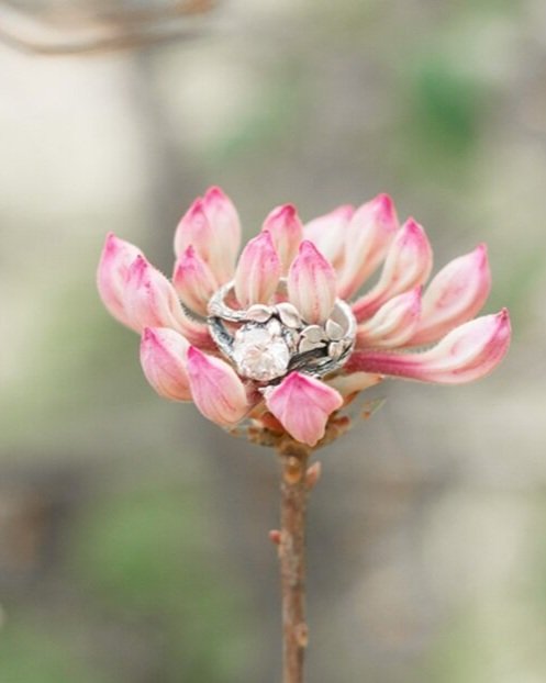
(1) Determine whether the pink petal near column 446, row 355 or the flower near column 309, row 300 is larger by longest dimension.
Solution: The flower
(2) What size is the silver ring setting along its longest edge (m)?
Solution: 0.019 metres
